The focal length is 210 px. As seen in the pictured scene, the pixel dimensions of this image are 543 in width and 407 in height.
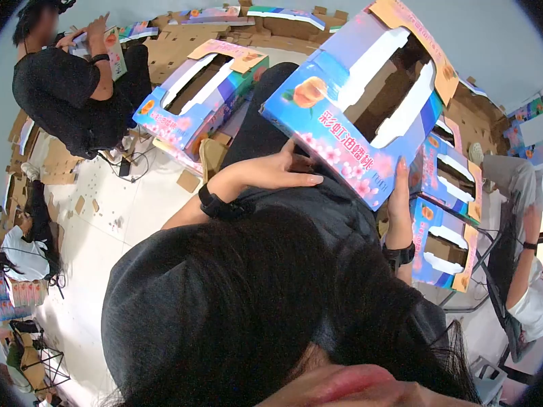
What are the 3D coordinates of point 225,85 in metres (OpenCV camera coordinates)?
(-0.128, -0.328, 0.502)

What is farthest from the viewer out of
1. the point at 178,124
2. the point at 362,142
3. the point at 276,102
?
the point at 178,124

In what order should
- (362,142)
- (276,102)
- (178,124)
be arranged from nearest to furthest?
(276,102), (362,142), (178,124)

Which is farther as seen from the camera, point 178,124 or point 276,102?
point 178,124

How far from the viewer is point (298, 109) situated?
0.860 feet

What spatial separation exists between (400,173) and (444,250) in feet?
2.82

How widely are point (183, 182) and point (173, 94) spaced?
510 millimetres

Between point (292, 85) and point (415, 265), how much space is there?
1.979 feet

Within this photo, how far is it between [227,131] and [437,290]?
135.9 cm

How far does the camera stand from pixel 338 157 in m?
0.29

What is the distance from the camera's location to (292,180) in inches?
11.47

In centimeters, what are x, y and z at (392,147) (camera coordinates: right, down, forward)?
(20.2, -9.2, 29.4)

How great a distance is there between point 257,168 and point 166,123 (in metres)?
0.35

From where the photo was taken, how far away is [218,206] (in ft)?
1.04

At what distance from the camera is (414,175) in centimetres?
60.3

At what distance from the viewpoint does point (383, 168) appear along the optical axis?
303 mm

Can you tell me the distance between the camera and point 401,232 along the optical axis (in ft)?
1.05

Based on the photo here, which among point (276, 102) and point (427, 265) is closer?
point (276, 102)

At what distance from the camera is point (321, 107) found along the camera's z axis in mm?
263

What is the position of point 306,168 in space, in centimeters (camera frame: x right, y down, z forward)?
(6.8, -6.9, 39.9)

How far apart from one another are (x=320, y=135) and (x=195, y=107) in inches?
14.82

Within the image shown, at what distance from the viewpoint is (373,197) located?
31.7 cm
